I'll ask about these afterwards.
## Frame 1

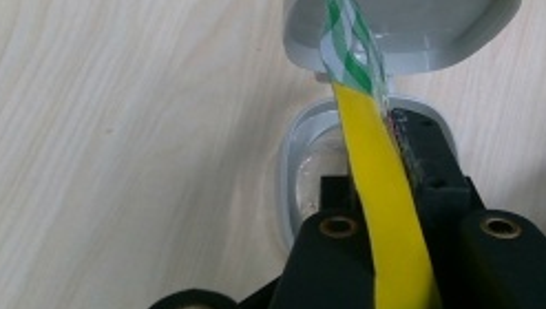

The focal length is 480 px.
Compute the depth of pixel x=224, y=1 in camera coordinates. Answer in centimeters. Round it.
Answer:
30 cm
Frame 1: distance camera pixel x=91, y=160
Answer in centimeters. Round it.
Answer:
29 cm
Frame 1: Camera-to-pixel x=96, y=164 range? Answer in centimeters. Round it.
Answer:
29 cm
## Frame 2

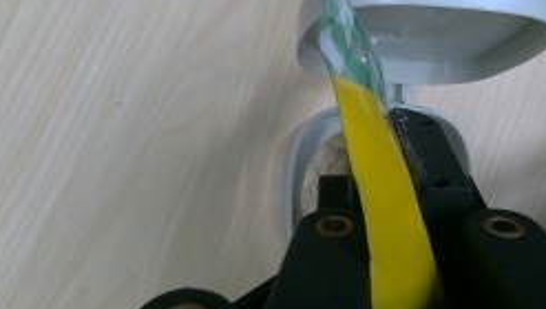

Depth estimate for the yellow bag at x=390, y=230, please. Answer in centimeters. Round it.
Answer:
7 cm
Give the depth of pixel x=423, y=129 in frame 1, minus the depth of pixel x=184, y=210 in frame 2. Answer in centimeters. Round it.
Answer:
-18 cm
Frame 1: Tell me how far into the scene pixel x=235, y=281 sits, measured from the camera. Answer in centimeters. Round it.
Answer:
28 cm
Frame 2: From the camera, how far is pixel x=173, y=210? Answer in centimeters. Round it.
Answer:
28 cm
